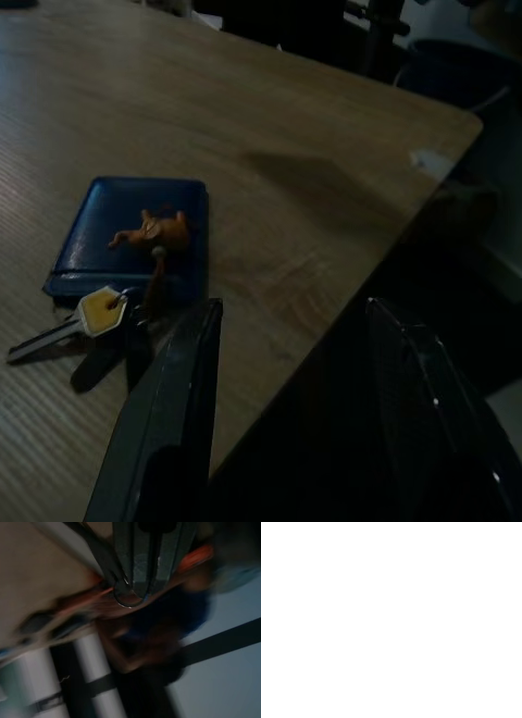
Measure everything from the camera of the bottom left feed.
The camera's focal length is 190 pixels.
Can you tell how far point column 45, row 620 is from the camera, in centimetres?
It's about 61.6 cm away.
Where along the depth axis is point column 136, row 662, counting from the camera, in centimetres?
The depth is 93.0 cm.
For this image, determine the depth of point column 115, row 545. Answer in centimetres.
I'd say 7.0 cm.
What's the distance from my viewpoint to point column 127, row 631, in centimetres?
About 98.6 cm.
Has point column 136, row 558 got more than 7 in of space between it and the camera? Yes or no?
No
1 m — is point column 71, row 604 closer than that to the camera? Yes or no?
Yes
